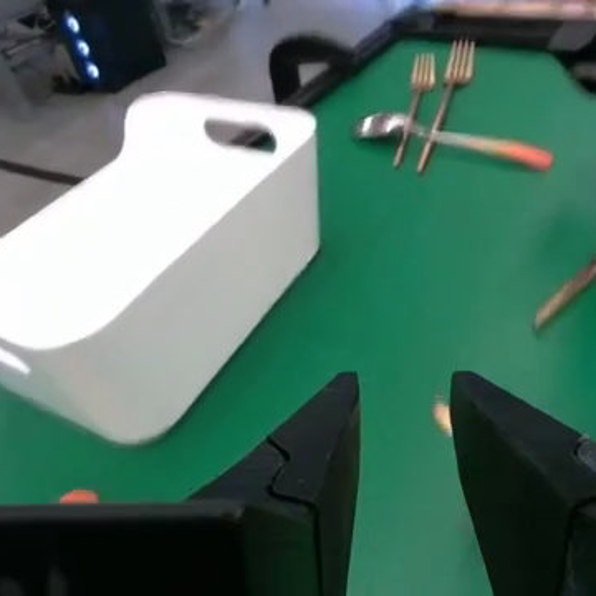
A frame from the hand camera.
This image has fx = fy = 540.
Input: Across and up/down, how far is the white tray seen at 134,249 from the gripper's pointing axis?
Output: left by 15.6 cm and down by 3.1 cm
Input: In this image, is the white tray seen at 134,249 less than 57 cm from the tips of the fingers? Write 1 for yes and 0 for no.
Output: 1
